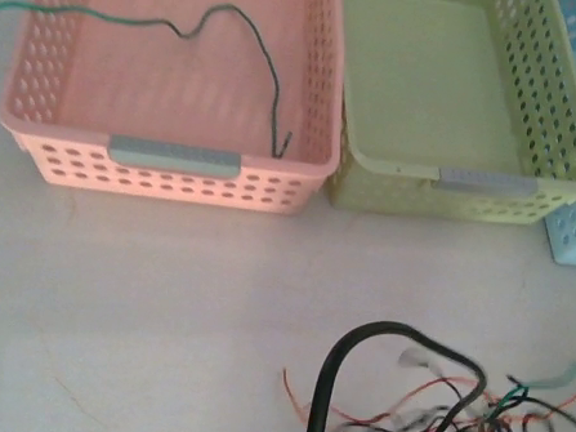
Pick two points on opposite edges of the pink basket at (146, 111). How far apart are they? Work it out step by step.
True span ≈ 21.2 cm
Opposite edges: (5, 90), (340, 90)
Apparent span = 340 - 5 = 335 px
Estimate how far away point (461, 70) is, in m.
0.509
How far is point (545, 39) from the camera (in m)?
0.458
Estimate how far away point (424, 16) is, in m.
0.524
